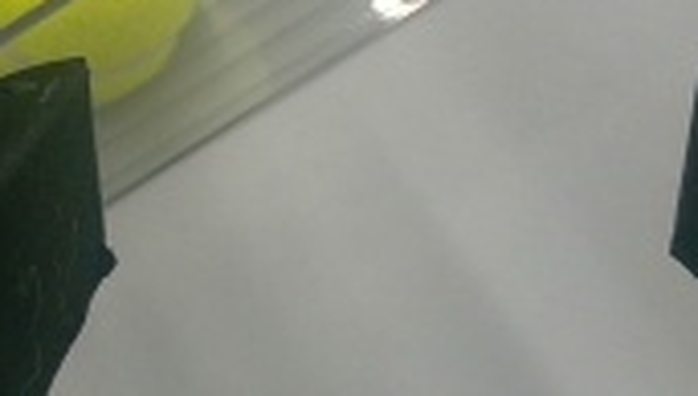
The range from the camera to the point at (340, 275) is 8.4 inches.
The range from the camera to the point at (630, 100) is 8.4 inches.
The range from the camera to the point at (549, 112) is 8.6 inches.
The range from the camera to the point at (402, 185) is 8.6 inches.
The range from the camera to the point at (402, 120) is 8.9 inches.
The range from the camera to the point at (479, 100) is 8.8 inches.
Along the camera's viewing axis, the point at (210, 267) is 8.7 inches out.
